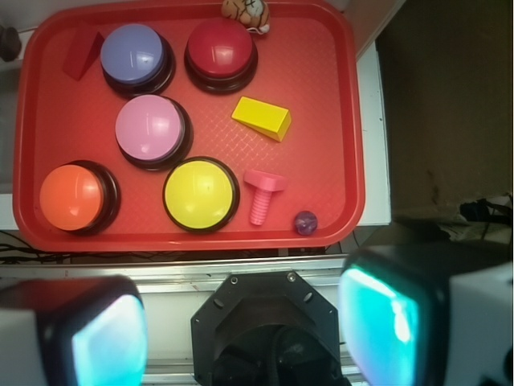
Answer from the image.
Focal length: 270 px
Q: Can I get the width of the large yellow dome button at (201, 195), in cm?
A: 8.1 centimetres.
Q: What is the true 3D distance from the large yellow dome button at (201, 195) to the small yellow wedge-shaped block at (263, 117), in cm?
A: 10.9 centimetres.
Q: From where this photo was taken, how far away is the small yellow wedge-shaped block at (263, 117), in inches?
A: 11.6 inches.
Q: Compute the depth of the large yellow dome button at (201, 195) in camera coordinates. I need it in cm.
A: 27.6 centimetres.
